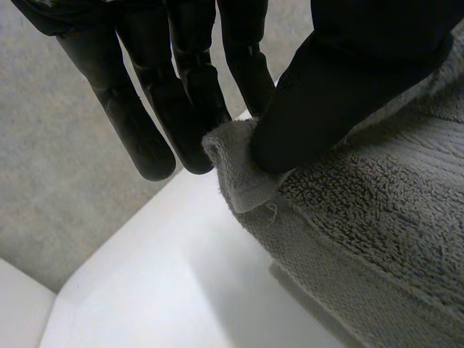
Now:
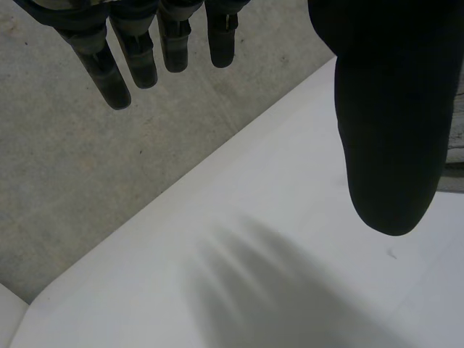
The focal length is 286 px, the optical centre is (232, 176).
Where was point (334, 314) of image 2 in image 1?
out of view
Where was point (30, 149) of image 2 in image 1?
[38, 117]
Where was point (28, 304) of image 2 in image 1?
[56, 293]
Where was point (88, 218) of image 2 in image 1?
[111, 194]
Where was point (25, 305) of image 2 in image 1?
[52, 295]
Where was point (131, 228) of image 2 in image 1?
[162, 201]
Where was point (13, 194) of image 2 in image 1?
[24, 171]
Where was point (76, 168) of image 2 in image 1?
[92, 137]
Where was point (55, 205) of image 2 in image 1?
[73, 181]
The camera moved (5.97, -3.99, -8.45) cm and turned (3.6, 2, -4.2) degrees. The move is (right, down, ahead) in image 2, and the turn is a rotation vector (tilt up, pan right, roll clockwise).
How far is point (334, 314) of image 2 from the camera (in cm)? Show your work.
Match in image 1: out of view, so can't triangulate
Depth ≈ 17.1 cm
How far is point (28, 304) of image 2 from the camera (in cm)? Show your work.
Match in image 1: (56, 293)
Lens distortion: small
Corrected for the turn = (56, 293) rotated by (-3.6, -2, 4.2) degrees = (28, 303)
Disparity in y = 303 − 304 = -1 px, too small to triangulate
Depth ≈ 55.0 cm
